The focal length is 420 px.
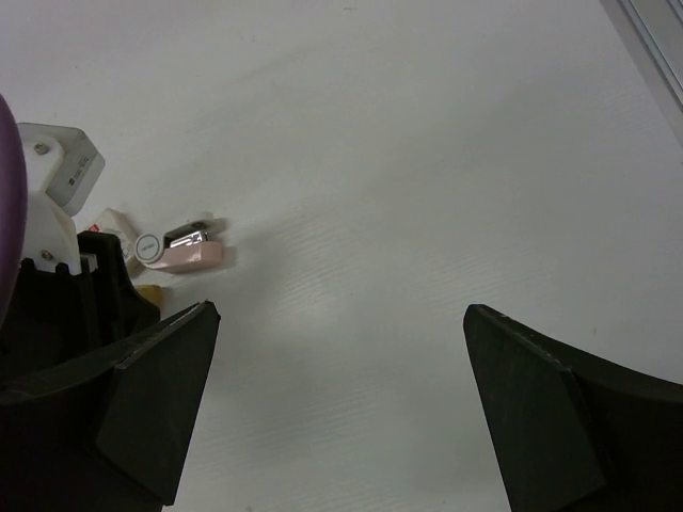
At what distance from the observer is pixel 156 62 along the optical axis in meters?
0.39

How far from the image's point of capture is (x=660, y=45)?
296 millimetres

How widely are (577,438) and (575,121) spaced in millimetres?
285

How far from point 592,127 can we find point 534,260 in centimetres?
10.5

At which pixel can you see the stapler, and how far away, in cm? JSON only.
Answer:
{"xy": [183, 249], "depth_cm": 32.6}

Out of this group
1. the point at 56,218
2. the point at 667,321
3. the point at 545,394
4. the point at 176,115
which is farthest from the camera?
the point at 176,115

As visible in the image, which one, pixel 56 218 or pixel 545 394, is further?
pixel 56 218

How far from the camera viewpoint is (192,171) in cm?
36.3

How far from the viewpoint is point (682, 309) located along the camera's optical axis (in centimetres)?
26.2

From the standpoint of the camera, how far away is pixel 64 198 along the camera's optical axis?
201 mm

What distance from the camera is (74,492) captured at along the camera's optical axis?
7.4 centimetres

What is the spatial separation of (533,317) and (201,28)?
14.88 inches

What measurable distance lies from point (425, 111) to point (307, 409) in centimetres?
24.1

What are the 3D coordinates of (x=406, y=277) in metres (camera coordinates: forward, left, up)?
(0.306, -0.050, -0.017)

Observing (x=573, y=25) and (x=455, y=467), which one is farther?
(x=573, y=25)

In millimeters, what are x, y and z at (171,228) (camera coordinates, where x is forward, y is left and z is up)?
(356, 141, 22)

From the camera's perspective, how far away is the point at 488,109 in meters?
0.32

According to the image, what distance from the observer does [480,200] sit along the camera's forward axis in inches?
11.96
